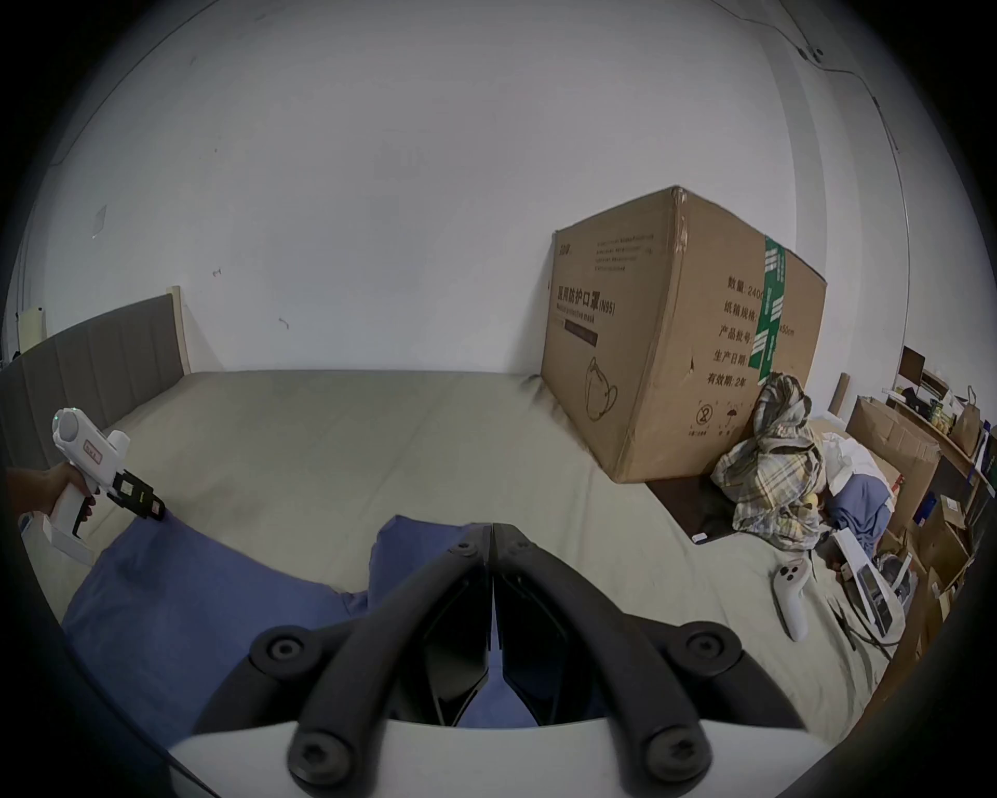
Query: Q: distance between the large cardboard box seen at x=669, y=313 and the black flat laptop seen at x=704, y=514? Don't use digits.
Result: Three hundred forty millimetres.
